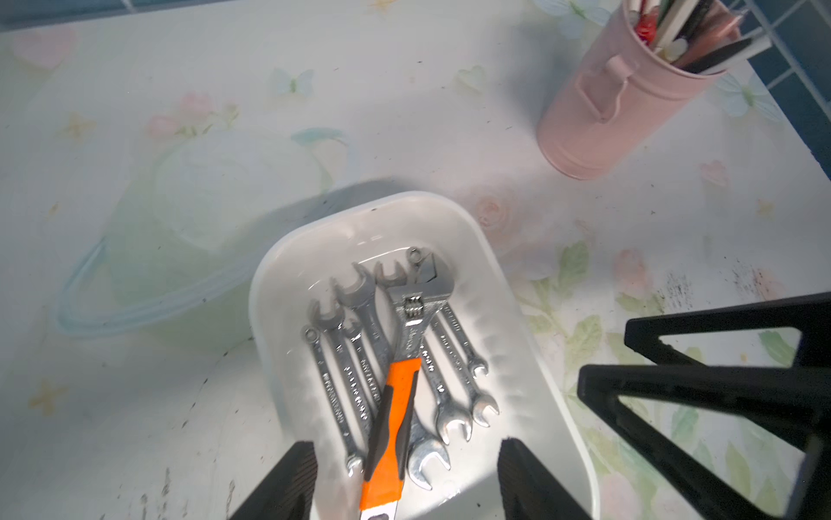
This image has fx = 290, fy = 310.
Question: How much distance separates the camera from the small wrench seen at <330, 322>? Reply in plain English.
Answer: That's 24.1 centimeters.

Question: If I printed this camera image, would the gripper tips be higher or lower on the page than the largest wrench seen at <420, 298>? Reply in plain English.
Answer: The gripper tips are lower in the camera image.

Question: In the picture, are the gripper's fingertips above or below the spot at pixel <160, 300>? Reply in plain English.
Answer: The gripper's fingertips appear below the spot at pixel <160, 300> in the picture.

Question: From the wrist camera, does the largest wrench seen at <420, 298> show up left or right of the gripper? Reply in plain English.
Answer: That's right.

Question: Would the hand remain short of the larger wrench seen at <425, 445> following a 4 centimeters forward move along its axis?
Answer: Yes.

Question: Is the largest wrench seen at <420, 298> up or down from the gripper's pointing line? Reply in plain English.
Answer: To aim directly at the largest wrench seen at <420, 298>, the end effector must shift, in its own frame, down.

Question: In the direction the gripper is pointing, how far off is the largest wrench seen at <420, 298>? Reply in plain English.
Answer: About 15.6 centimeters.

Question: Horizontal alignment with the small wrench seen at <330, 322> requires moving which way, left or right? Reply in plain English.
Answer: Looks like left.

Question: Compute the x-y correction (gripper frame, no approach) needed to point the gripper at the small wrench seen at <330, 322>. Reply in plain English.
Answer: To center the small wrench seen at <330, 322> on the tool axis, the gripper moves 6.3 centimeters left and 5.2 centimeters down.

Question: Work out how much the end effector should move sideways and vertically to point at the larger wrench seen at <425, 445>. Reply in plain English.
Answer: The offset is 1.5 centimeters right and 12.5 centimeters down.

